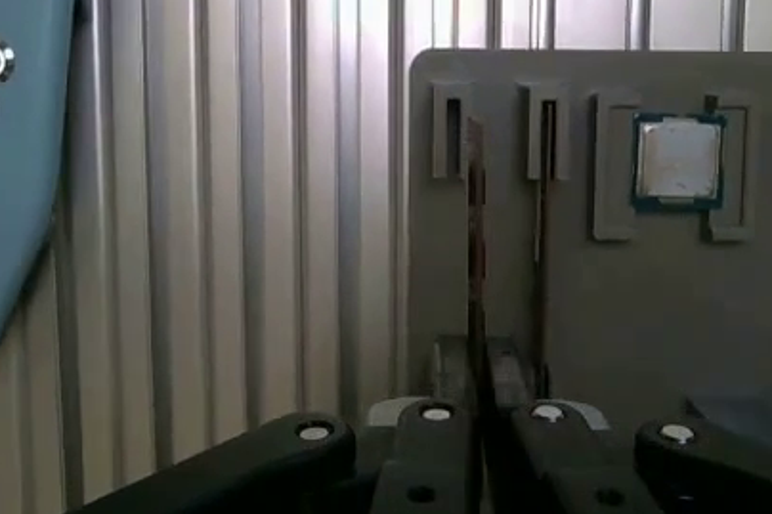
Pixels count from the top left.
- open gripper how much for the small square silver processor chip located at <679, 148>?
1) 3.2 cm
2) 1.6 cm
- 1
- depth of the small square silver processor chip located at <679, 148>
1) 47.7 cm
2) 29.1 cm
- 2
